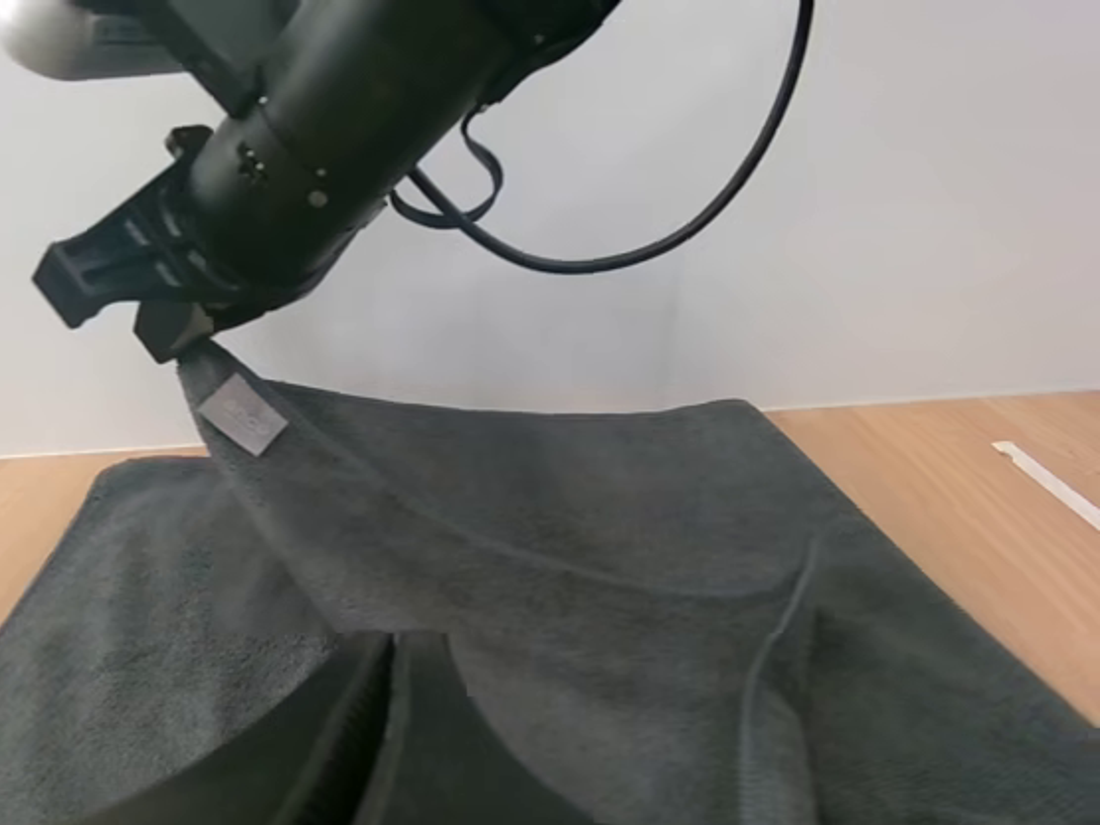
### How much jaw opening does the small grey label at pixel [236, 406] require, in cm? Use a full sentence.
Width-wise, the small grey label at pixel [236, 406] comes in at 2.1 cm.

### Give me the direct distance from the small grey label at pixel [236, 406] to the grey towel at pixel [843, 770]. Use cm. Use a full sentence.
The distance of the small grey label at pixel [236, 406] from the grey towel at pixel [843, 770] is about 27.2 cm.

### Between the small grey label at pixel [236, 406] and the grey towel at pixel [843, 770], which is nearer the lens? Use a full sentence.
The nearer to the camera, of the grey towel at pixel [843, 770] and the small grey label at pixel [236, 406], is the grey towel.

